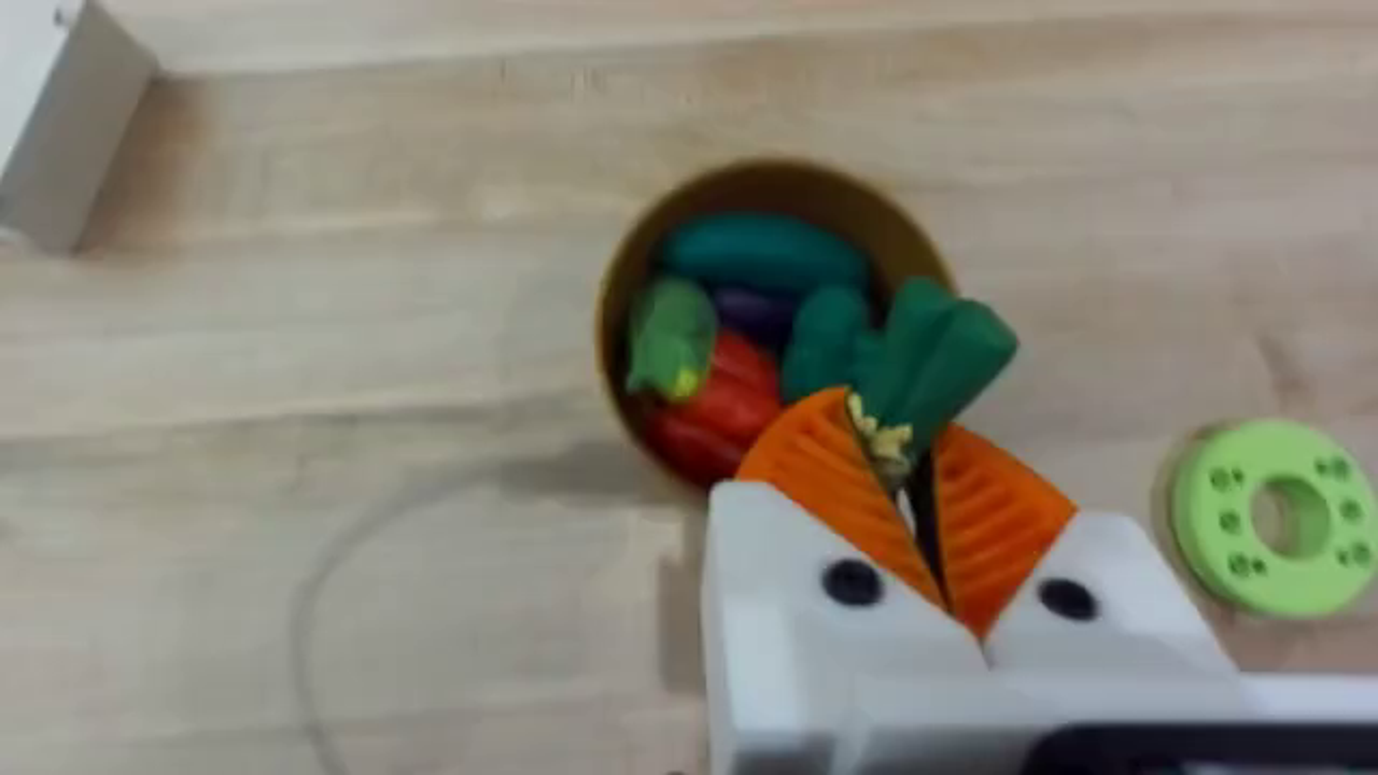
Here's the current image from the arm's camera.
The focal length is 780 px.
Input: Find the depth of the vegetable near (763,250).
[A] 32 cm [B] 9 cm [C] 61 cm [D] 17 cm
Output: [A]
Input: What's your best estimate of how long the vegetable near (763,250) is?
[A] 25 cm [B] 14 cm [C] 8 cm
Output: [C]
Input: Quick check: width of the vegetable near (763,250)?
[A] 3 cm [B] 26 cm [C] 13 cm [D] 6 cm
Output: [A]
